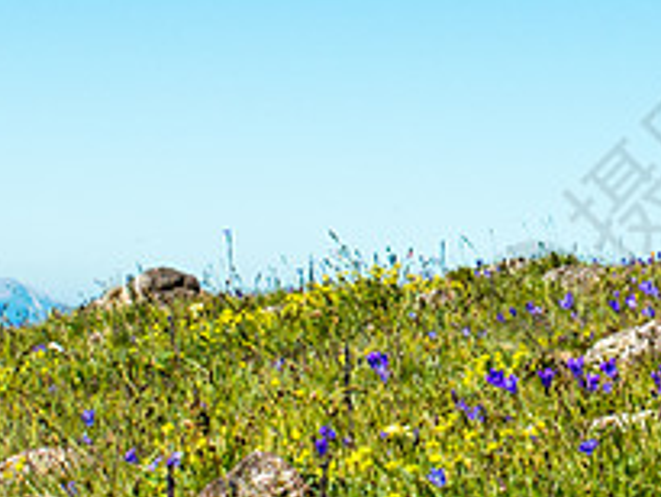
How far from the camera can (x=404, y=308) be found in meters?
10.9

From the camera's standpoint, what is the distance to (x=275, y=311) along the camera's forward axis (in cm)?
1130

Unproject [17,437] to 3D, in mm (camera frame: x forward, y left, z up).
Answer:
(8563, 1599, -1002)

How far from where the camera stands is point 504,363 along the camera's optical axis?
7843 millimetres

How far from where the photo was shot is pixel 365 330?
1032cm

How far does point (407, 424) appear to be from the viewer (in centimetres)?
662

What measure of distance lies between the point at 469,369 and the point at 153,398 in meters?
2.06

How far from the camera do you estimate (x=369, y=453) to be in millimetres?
5778

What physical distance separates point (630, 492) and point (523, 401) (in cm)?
182

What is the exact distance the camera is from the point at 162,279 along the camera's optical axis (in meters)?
15.2

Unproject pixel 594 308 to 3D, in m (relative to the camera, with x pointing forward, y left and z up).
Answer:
(9.94, -1.81, -0.41)

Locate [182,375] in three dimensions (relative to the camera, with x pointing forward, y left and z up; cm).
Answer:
(994, 88, -81)

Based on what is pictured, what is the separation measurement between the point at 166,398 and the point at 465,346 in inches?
67.9

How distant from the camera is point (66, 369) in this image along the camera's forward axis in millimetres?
10880

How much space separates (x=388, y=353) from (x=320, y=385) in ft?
2.93

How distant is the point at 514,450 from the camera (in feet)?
18.3

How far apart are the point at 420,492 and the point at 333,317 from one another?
5.65 m

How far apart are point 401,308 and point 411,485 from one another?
18.3 feet
